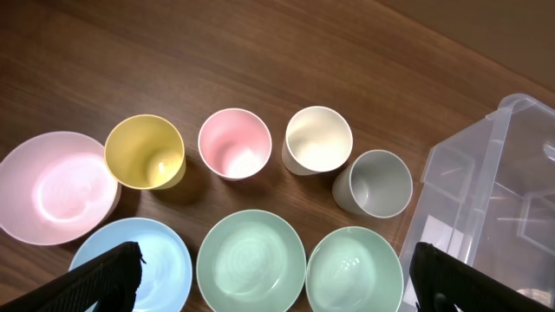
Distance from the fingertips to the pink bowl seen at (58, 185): 14 in.
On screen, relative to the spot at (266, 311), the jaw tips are higher.
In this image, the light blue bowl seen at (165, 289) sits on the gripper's left.
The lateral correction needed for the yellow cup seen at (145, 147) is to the left.
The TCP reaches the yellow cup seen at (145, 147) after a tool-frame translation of 6 in to the left, 3 in down and 9 in forward.
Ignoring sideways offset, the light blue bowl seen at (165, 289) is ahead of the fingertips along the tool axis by 6 in.
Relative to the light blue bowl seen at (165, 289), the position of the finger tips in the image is higher.
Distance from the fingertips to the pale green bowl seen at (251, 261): 11 in.
